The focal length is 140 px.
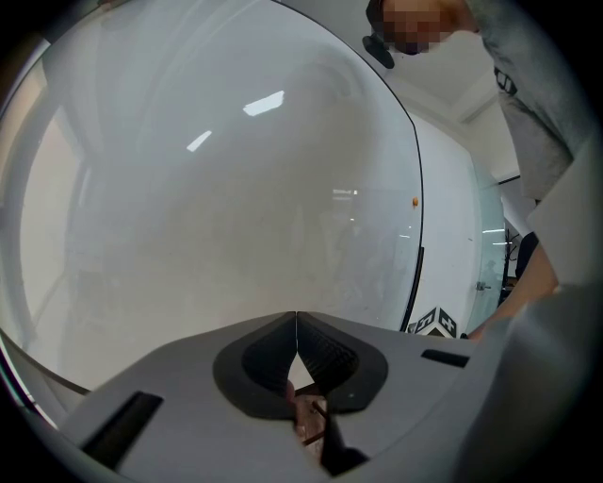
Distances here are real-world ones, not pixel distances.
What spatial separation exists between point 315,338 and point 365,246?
0.649 feet

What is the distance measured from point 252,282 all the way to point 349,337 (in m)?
0.119

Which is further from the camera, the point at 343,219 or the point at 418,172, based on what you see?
the point at 418,172

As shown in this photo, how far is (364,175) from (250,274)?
24.2cm

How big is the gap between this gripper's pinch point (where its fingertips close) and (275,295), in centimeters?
6.9

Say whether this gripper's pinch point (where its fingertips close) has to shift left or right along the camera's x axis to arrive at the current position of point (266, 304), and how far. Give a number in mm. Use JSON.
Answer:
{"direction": "left", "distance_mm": 50}

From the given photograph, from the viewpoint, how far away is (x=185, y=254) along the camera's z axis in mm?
117

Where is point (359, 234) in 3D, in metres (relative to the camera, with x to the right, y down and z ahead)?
(0.098, -0.012, 0.229)

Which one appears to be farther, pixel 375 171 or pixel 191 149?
pixel 375 171

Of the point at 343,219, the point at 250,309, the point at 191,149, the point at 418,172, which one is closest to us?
the point at 191,149

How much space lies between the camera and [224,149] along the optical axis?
124 mm

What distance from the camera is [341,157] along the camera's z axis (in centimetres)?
20.0

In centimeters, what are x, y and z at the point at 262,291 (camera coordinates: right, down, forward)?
(-4.5, 5.9, 15.8)

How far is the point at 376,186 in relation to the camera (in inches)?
9.83

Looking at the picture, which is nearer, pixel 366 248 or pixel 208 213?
pixel 208 213

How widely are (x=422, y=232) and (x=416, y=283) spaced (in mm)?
192

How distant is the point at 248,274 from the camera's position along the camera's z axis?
0.149m

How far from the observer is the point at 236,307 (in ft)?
0.471

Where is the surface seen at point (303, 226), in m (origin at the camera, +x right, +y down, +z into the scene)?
(0.003, -0.019, 0.176)

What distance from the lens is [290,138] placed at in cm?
15.7

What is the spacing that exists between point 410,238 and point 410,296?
23.5 centimetres

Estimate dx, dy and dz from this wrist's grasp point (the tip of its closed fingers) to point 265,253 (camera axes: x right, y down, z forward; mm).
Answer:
(-49, -40, 47)

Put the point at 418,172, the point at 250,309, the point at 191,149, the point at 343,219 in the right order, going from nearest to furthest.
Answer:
the point at 191,149 < the point at 250,309 < the point at 343,219 < the point at 418,172

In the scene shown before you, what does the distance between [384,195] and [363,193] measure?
0.081 meters

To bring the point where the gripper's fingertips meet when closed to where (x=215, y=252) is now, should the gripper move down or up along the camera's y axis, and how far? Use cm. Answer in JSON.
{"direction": "up", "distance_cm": 4.3}

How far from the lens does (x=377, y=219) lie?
0.253m

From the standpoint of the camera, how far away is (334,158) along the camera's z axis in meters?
0.192
